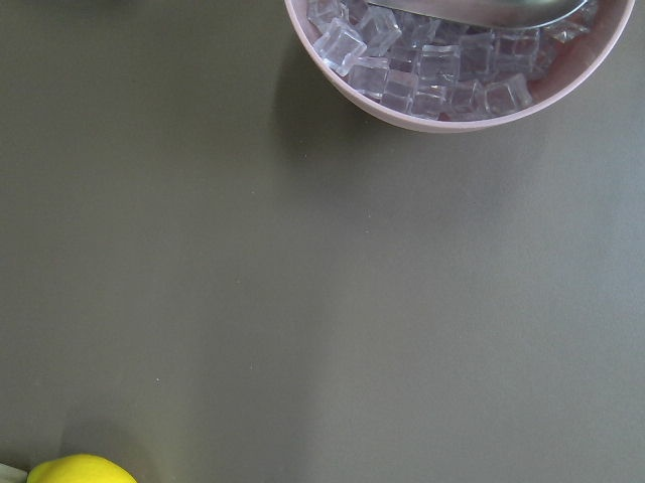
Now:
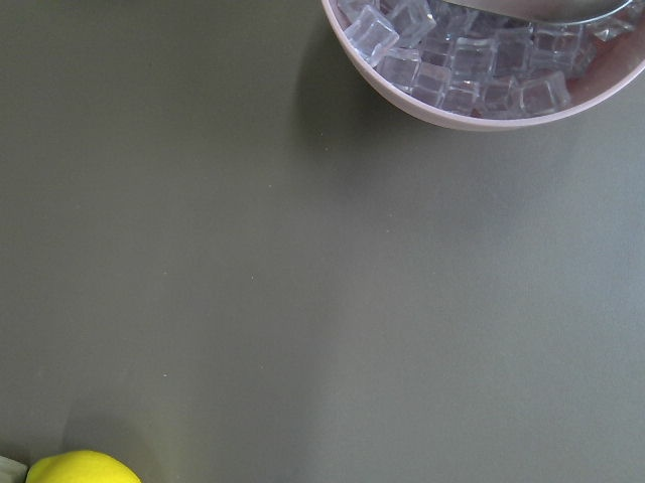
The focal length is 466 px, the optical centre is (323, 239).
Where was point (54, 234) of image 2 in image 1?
[47, 247]
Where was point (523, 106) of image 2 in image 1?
[488, 107]
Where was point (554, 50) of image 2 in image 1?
[514, 54]
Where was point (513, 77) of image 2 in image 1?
[477, 81]
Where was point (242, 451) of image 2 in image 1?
[234, 450]
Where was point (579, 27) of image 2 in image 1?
[536, 31]
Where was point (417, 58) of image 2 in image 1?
[386, 66]
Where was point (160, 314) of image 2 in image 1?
[151, 320]
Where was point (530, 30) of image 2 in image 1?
[492, 35]
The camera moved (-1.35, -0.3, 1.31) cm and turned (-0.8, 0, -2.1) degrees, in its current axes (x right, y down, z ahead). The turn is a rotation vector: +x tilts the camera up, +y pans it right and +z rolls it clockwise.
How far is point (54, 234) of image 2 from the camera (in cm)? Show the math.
Match in image 1: (47, 247)
Lens distortion: small
Corrected for the turn = (47, 247) rotated by (0.8, 0, 2.1) degrees = (47, 230)
Shift in x = 47 - 54 = -7 px, too small to triangulate
Depth ≈ 34.7 cm
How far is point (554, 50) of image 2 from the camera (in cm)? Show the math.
Match in image 1: (514, 54)
Lens distortion: small
Corrected for the turn = (514, 54) rotated by (0.8, 0, 2.1) degrees = (522, 54)
Shift in x = 522 - 554 = -32 px
Pixels from centre = 522 - 323 = 199 px
Depth = (focal length * move right - pixels from centre * move ahead) / shift = (466 * (-1.35) - 199 * 1.31) / (-32) = (-629.1 - 260.69) / (-32) = -889.79 / (-32) = 27.8 cm
